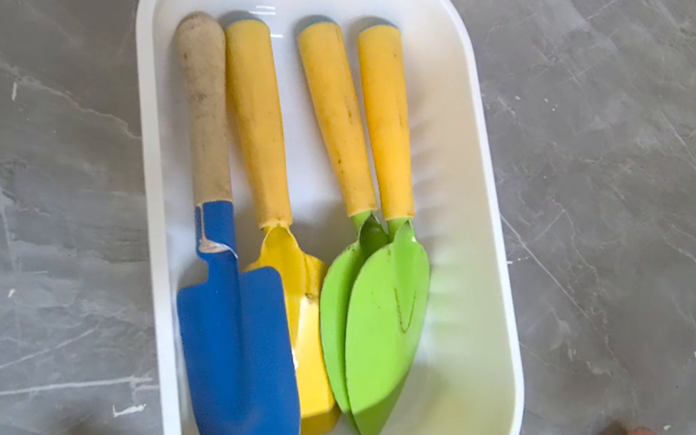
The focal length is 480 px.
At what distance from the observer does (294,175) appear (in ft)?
0.860

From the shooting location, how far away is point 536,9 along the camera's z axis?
37.3 cm

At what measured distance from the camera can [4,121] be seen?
0.684 feet

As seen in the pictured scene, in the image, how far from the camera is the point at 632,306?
37.7cm

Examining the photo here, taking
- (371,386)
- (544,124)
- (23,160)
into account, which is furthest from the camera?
(544,124)

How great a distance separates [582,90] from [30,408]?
409 millimetres

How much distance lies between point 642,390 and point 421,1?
0.318 m

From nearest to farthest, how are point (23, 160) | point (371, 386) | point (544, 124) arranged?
point (23, 160)
point (371, 386)
point (544, 124)

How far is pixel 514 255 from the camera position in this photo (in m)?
0.330

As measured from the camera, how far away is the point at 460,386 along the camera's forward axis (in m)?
0.262

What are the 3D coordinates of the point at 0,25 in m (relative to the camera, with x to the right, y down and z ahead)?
(-0.160, -0.083, 0.212)

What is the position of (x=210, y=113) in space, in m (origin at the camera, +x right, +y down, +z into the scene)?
(-0.064, -0.046, 0.219)

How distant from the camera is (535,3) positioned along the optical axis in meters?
0.373

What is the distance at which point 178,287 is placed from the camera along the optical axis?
22.4 centimetres

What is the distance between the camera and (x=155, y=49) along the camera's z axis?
0.179 m

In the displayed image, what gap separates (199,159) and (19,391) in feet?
0.389

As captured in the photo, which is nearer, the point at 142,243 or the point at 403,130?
the point at 142,243

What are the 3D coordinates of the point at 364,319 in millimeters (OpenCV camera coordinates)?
(8, 46, 233)

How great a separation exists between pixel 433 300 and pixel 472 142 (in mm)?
89

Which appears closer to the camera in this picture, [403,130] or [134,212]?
[134,212]

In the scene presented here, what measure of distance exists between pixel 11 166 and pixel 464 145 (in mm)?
216

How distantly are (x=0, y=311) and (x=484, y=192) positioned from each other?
0.741 ft

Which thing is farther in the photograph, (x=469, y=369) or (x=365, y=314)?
(x=469, y=369)
